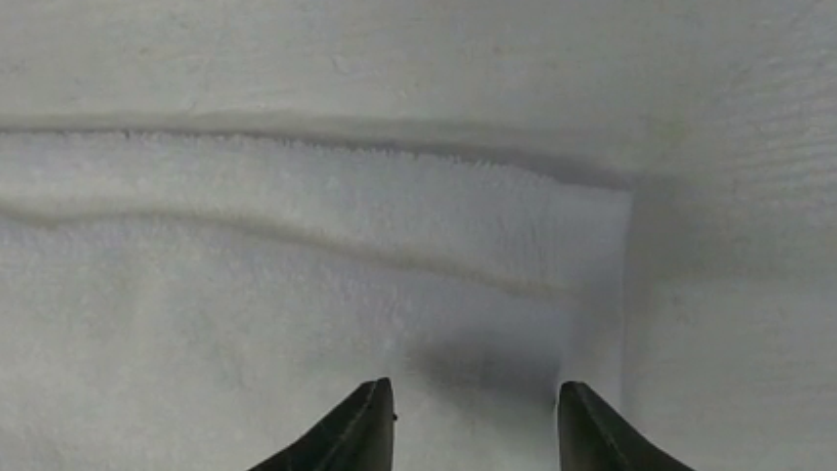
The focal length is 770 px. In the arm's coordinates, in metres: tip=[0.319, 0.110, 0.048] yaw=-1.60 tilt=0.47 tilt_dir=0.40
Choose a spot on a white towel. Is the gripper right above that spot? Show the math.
White towel: at (94, 323)
Spot straight below the gripper: (510, 311)
Error right in the picture ≈ -0.117 m
Error up in the picture ≈ -0.015 m
Picture right, in the arm's axes = (cos(yaw), sin(yaw)) = (cos(-1.60), sin(-1.60)) = (-0.029, -1.000)
Picture up, in the arm's axes = (-sin(yaw), cos(yaw)) = (1.000, -0.029)
Move = error right × picture right + error up × picture up = -0.117 × (-0.029, -1.000) + (-0.015) × (1.000, -0.029) = (-0.012, 0.117) m
Goal = tip + move = (0.319, 0.110) + (-0.012, 0.117) = (0.307, 0.227) m
Distance to move = √((-0.012)² + 0.117²) = 0.118 m
Lined up (within 0.02 m)? 0.118 ≥ 0.02, so no
